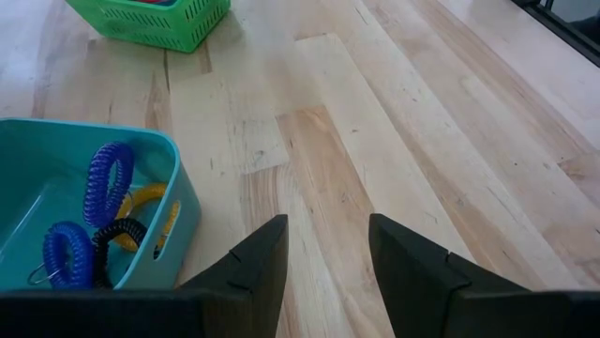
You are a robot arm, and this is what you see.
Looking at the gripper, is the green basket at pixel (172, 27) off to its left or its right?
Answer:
For the green basket at pixel (172, 27), it's left.
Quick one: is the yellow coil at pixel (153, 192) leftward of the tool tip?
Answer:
Yes
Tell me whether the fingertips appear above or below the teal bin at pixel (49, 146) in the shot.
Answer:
The fingertips appear below the teal bin at pixel (49, 146) in the shot.
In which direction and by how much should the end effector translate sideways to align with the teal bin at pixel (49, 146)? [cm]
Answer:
Around 18.6 centimeters to the left.
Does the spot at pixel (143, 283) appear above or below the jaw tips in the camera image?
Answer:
The spot at pixel (143, 283) appears below the jaw tips in the camera image.
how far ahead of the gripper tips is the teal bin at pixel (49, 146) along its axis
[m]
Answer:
The teal bin at pixel (49, 146): 0.104 meters.
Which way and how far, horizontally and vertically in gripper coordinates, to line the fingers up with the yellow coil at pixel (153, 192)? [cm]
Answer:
Move 11.6 centimeters to the left and 3.1 centimeters down.
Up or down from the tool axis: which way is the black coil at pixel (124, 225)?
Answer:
In the gripper's own frame, pointing straight at the black coil at pixel (124, 225) requires the gripper to move down.
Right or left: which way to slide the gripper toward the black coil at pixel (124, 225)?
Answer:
Should be left.
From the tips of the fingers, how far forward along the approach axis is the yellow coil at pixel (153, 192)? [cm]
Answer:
10.0 centimeters.
